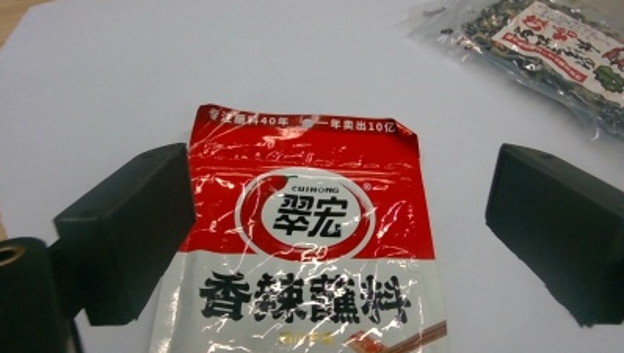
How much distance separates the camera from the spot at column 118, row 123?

0.247 m

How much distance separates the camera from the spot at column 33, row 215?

0.206 m

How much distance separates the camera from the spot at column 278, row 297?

0.182 m

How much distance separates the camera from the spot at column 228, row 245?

0.198 m

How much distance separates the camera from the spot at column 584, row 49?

0.306 m

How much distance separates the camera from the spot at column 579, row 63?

0.293 m

